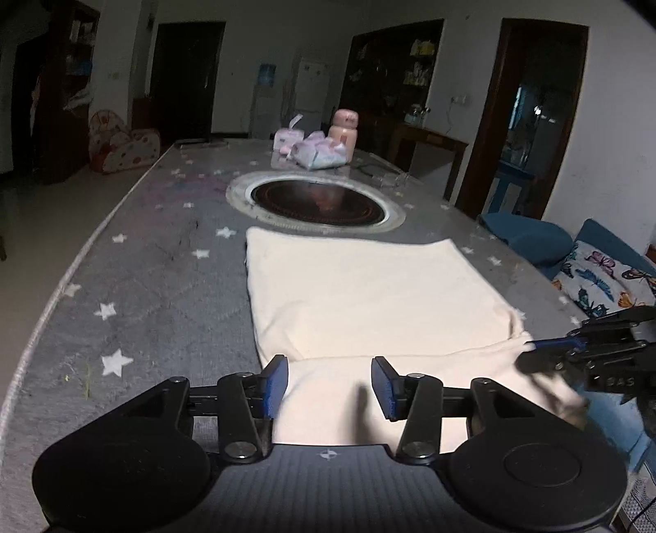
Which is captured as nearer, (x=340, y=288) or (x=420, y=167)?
(x=340, y=288)

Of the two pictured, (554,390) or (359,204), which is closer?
(554,390)

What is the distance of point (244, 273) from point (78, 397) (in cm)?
19.6

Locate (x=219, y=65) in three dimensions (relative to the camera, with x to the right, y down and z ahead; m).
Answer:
(-1.635, -3.290, 3.375)

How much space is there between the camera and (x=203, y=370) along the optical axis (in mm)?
193

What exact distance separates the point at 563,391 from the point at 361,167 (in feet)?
2.422

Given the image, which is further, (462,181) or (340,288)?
(462,181)

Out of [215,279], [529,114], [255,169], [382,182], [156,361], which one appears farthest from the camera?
[529,114]

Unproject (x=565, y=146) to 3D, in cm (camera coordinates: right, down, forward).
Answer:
(153.4, -92.7, 138.2)

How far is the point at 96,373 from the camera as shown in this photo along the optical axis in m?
0.164

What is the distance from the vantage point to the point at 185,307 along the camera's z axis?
0.786 ft

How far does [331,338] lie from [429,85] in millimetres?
3279

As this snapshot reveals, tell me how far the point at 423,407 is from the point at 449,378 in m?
0.136

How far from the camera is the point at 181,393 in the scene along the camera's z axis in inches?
3.29

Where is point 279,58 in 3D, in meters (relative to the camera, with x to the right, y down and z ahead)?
(-0.766, -3.469, 3.580)

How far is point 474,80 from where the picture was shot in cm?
196.8

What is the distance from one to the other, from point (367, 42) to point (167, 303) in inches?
192.33

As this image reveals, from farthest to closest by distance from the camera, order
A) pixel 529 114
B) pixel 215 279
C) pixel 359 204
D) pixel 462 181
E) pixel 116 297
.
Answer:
pixel 529 114 → pixel 462 181 → pixel 359 204 → pixel 215 279 → pixel 116 297

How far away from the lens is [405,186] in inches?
28.31

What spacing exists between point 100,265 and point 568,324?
59.3 cm

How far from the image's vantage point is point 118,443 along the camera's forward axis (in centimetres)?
5.2

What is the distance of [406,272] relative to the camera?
34.1 cm

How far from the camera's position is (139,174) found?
2447mm
